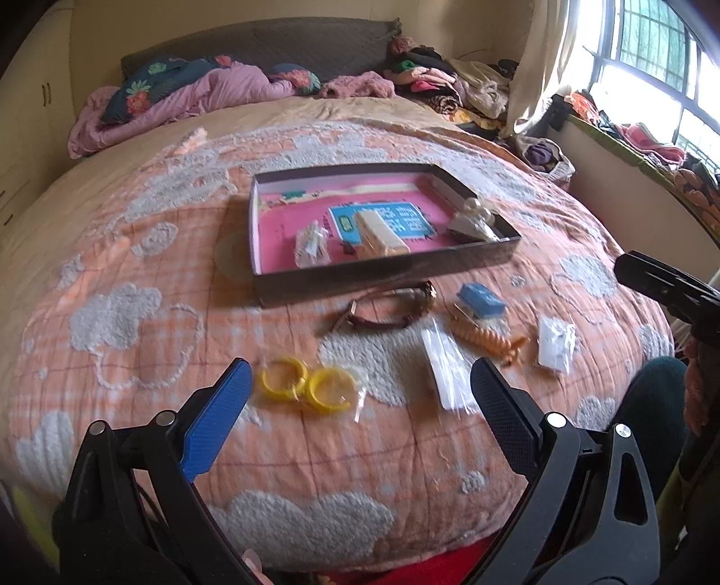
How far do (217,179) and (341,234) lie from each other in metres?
0.282

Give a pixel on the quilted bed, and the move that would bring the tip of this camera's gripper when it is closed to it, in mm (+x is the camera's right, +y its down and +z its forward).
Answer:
[134, 269], offset (-283, -56, 134)

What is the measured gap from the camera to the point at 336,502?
14.6cm

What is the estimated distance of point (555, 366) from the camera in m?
0.208

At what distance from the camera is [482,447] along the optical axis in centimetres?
17.4

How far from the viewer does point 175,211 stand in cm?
32.3

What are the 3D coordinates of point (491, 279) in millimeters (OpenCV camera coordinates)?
(152, -9, 296)

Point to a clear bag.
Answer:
[311,383]

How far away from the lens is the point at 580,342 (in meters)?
0.234

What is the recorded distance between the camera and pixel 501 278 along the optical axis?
0.974ft

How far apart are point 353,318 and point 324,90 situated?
1420mm

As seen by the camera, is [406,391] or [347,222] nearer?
[406,391]

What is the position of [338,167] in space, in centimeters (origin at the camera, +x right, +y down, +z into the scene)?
(-3.3, -18.5, 40.0)

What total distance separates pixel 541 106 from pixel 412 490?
2070 millimetres

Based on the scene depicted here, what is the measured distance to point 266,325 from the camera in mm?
229

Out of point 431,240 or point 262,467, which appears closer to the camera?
point 262,467

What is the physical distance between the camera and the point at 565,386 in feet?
0.667

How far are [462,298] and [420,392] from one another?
0.103 m

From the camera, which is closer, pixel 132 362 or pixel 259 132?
pixel 132 362
